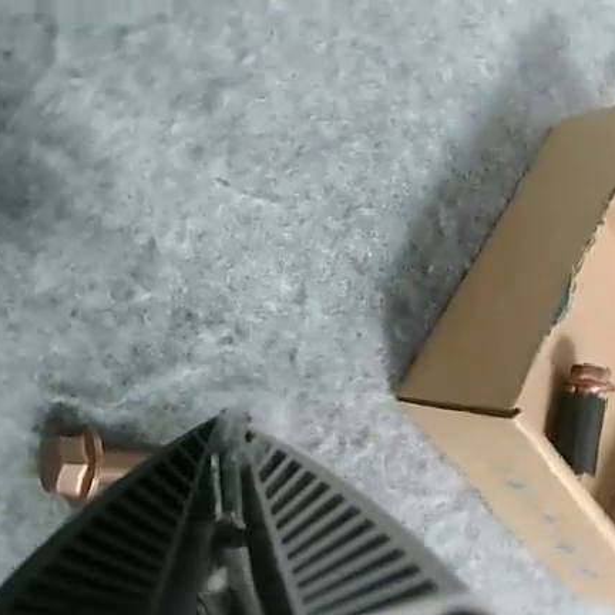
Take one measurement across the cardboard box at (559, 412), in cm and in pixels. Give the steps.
True size ≈ 18.9 cm
Edges: (559, 125), (559, 575)
Size in the image = 575 - 125 = 450 px
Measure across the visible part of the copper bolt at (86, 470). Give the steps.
True size ≈ 1.7 cm
Edges: (74, 504), (100, 437)
Size in the image = sqrt((100 - 74)^2 + (504 - 437)^2) = 72 px
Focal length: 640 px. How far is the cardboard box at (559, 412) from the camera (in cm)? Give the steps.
Depth = focal length * true size / size in the image = 640 * 18.9 / 450 = 26.9 cm
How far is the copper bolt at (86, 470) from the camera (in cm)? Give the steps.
Depth = focal length * true size / size in the image = 640 * 1.7 / 72 = 15.1 cm
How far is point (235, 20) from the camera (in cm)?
19.2
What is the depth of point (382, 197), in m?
0.225
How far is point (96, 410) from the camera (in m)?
0.170
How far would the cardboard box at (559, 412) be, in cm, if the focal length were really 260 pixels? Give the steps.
Depth = focal length * true size / size in the image = 260 * 18.9 / 450 = 10.9 cm
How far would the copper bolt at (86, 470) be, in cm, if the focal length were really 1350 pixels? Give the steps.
Depth = focal length * true size / size in the image = 1350 * 1.7 / 72 = 31.9 cm
